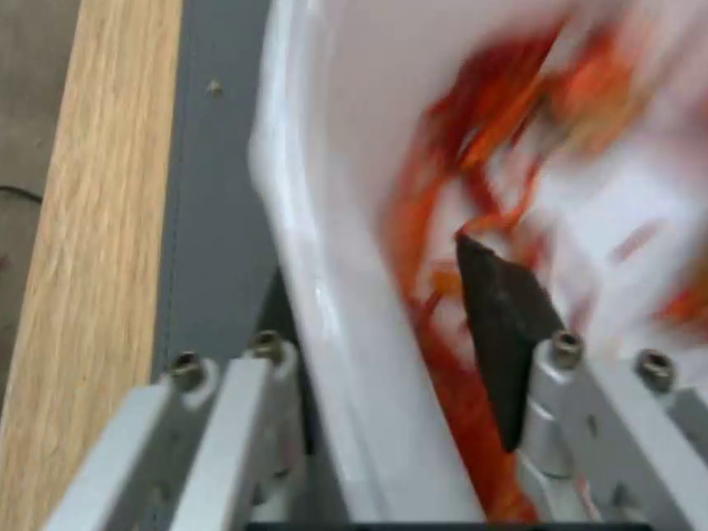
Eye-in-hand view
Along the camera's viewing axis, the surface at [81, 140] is 5.8 inches out.
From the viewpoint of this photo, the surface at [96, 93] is 6.1 inches away.
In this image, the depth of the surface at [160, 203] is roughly 5.9 inches.
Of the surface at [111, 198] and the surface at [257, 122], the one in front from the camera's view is the surface at [111, 198].
